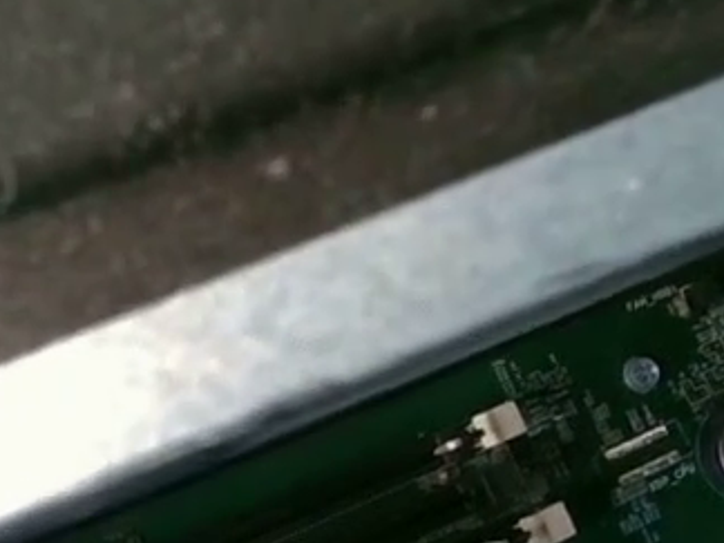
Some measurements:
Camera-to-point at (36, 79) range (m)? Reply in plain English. 0.030 meters.
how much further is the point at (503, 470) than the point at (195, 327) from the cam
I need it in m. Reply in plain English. Around 0.152 meters, I think.
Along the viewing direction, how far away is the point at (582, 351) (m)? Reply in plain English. It's roughly 0.194 meters from the lens.
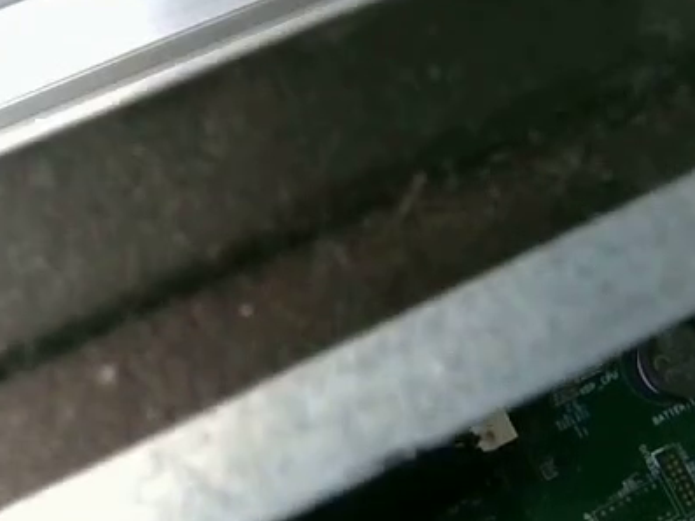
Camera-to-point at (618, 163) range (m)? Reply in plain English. 0.032 meters.
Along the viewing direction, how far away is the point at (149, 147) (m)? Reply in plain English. It's roughly 0.028 meters from the lens.
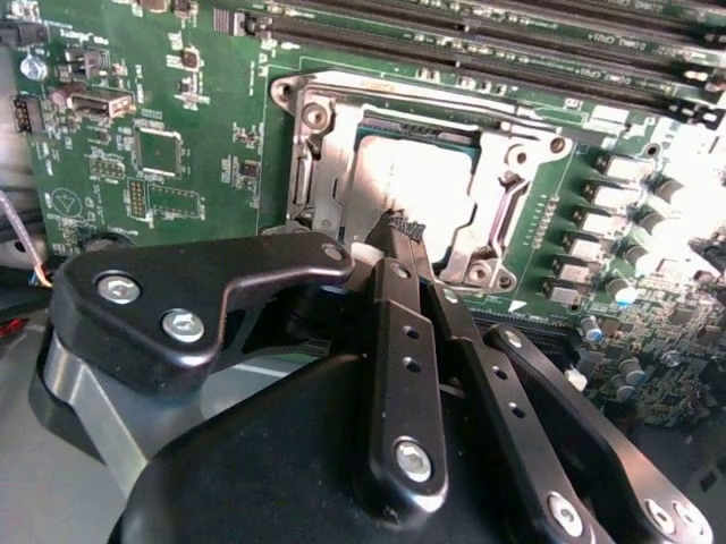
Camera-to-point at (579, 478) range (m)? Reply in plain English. 0.092 meters.
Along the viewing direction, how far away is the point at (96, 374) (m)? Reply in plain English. It's roughly 0.070 meters from the lens.
